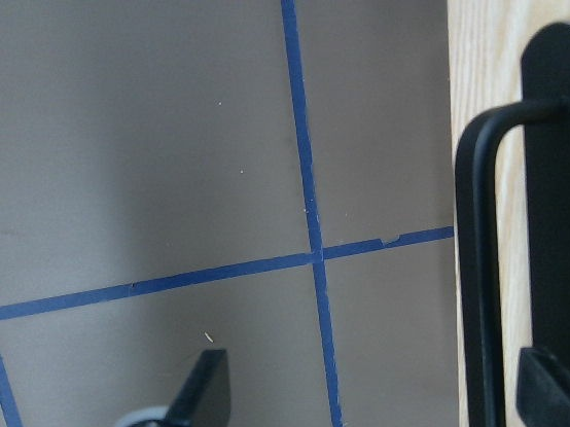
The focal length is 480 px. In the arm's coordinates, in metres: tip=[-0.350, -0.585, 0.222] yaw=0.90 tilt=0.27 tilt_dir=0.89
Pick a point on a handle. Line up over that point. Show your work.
Handle: pixel (478, 308)
Spot straight below the gripper: (282, 239)
Gap right in the image ~ 0.026 m
Gap up in the image ~ 0.023 m (as if seen from straight overhead; perspective puts the point's pixel below the landing spot)
Image right, in the arm's axes = (cos(yaw), sin(yaw)) = (cos(0.90), sin(0.90)) = (0.622, 0.783)
Image up, in the arm's axes = (-sin(yaw), cos(yaw)) = (-0.783, 0.622)
Move = gap right * image right + gap up * image up = 0.026 * (0.622, 0.783) + 0.023 * (-0.783, 0.622) = (-0.002, 0.035) m
New position = tip + move = (-0.350, -0.585) + (-0.002, 0.035) = (-0.352, -0.550) m
Length of the move = sqrt((-0.002)**2 + 0.035**2) = 0.035 m
Lined up already (within 0.02 m)? 0.035 >= 0.02, so no
